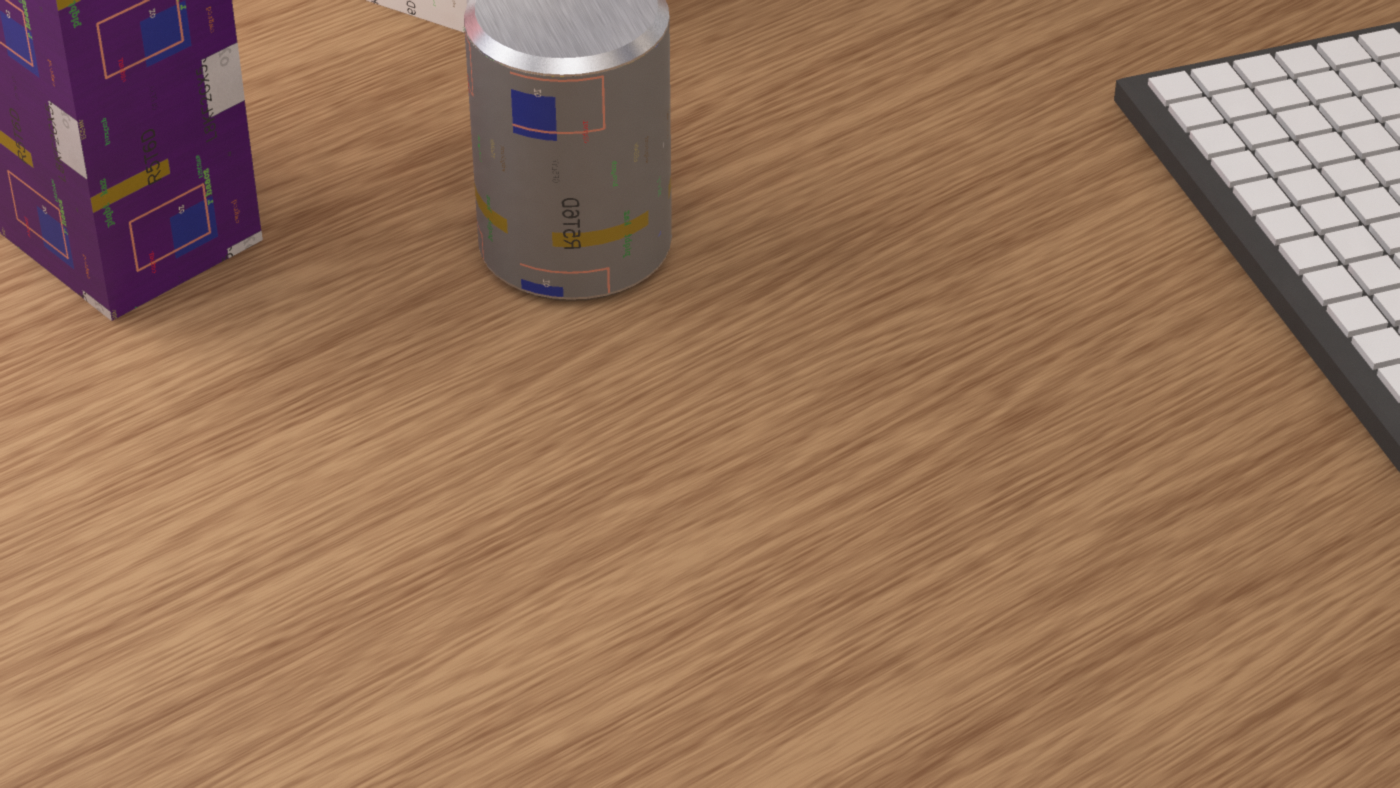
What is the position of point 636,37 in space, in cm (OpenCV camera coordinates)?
(-2.3, -12.6, 103.7)

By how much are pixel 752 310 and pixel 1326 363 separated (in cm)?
21.1

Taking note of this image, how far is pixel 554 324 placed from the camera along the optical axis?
108.9 cm

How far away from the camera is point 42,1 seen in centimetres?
100.5

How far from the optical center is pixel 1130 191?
115.0 centimetres

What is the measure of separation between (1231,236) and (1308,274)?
41mm

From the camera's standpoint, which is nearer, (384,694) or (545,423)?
(384,694)

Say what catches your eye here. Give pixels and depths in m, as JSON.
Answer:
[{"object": "can", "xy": [570, 142], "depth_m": 1.046}]

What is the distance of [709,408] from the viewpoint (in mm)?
1053

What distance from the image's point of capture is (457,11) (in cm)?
122.7

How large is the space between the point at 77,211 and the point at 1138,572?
1.323 feet

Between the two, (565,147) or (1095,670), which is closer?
(1095,670)

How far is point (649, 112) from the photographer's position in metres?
1.06

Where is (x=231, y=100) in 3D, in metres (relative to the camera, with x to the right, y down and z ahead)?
(-0.173, -0.108, 1.078)

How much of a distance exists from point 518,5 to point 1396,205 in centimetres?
34.4

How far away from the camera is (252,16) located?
1.24 m

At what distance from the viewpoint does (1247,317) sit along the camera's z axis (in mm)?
1091

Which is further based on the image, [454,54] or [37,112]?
[454,54]
